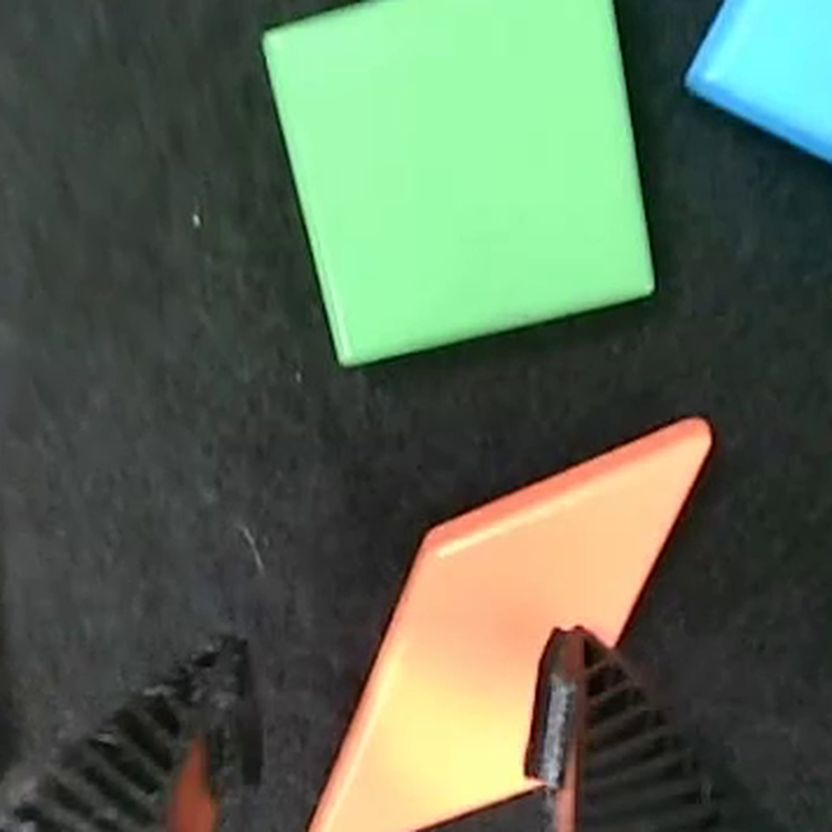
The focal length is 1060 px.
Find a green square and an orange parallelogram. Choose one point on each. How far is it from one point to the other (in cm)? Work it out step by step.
Green square: at (452, 111), depth ≈ 11.1 cm
Orange parallelogram: at (557, 555), depth ≈ 13.1 cm
Difference across the image ≈ 4.9 cm
Depth difference = 13.1 - 11.1 = 2.0 cm
Straight-line distance = √(difference across the image² + depth difference²) = √(4.9² + 2.0²) = 5.3 cm
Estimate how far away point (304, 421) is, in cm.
13.0
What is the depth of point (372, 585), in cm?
13.6
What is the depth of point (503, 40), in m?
0.108
